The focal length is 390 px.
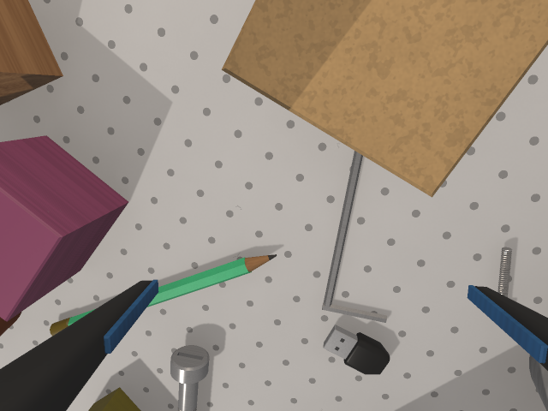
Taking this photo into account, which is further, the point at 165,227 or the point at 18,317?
the point at 18,317

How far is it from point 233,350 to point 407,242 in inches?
4.08

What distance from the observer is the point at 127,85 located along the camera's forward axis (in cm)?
17.1

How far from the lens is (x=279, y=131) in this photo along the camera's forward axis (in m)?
0.167

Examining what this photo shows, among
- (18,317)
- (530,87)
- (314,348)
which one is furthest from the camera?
(18,317)

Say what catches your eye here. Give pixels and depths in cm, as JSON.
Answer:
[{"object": "pencil", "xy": [189, 284], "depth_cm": 18.6}, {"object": "cube", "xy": [47, 219], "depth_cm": 14.2}, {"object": "hex key", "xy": [340, 249], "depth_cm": 17.4}, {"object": "bolt", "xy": [504, 271], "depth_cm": 16.5}, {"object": "plug", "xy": [357, 350], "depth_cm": 18.0}]

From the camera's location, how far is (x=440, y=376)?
188mm

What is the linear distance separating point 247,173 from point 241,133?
0.059 ft

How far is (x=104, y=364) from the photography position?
21.7cm

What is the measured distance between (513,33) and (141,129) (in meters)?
0.148

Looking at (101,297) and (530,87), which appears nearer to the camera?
(530,87)

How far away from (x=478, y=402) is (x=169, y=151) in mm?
190

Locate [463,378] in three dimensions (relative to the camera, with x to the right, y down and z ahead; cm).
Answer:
(9.1, 8.3, 18.6)

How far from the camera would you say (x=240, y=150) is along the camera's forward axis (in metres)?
0.172

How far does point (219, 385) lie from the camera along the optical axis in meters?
0.209

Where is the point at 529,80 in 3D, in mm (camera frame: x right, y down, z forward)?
(97, -47, 148)

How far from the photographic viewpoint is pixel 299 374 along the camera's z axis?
19.9 centimetres

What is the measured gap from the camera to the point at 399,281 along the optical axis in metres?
0.178
